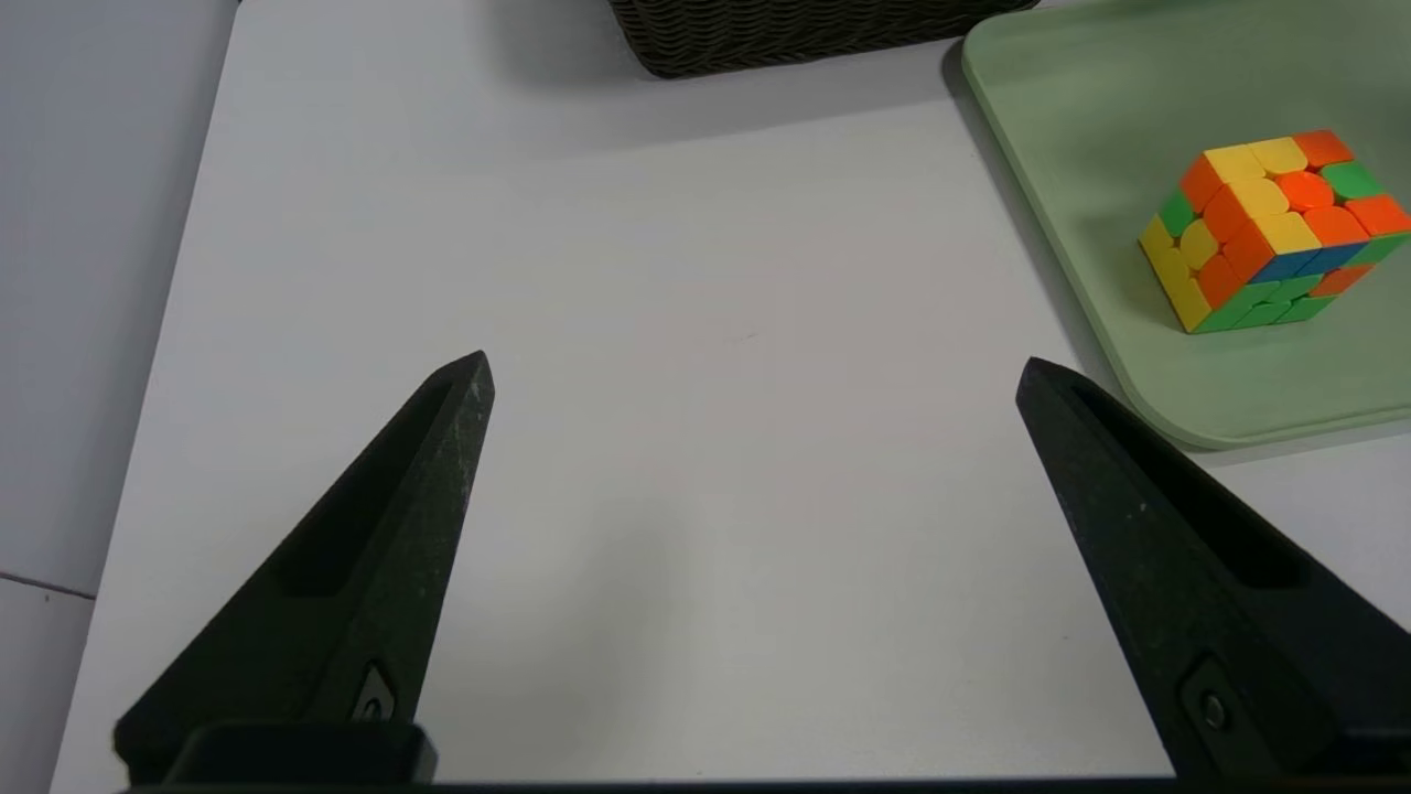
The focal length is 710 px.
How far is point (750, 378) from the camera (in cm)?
31.1
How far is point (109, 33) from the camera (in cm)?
35.9
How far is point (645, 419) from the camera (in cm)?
30.5
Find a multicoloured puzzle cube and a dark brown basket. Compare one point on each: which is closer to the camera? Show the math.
Multicoloured puzzle cube: at (1275, 224), depth ≈ 26.1 cm
Dark brown basket: at (692, 36), depth ≈ 37.0 cm
Depths: 26.1 < 37.0
Answer: multicoloured puzzle cube
